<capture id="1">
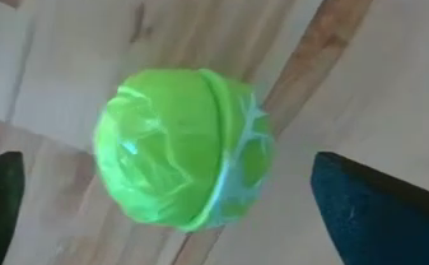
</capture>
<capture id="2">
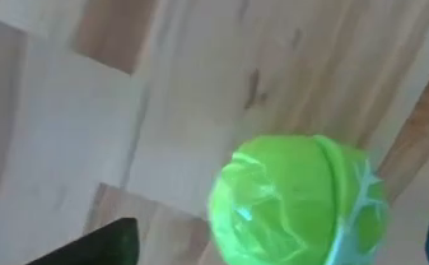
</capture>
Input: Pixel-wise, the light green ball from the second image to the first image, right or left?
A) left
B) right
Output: A
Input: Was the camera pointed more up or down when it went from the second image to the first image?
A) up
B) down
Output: B
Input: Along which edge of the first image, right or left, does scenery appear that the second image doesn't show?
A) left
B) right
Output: B
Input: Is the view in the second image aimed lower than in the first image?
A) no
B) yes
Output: A
